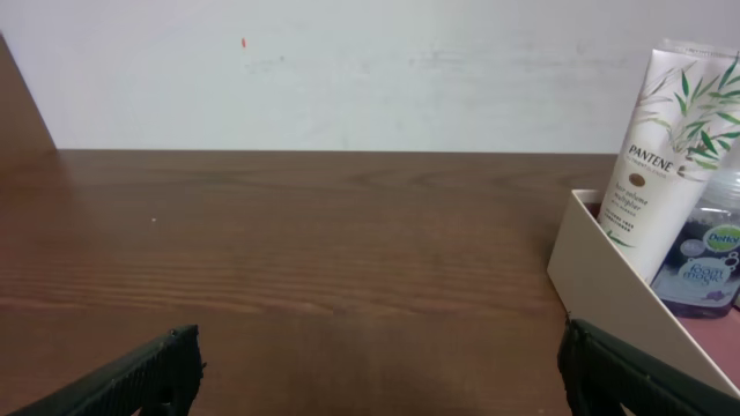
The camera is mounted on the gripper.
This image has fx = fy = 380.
**Could you estimate how far the Pantene tube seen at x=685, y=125 is from the camera? In centimetres, please.**
23 centimeters

**Current distance from fingertips to the bottle seen at x=697, y=279? In centimetres, please.**
32 centimeters

**How do I reposition the tool tip sideways and up or down so it's aimed at the Pantene tube? In centimetres, please.**
Right 19 centimeters, then up 2 centimeters

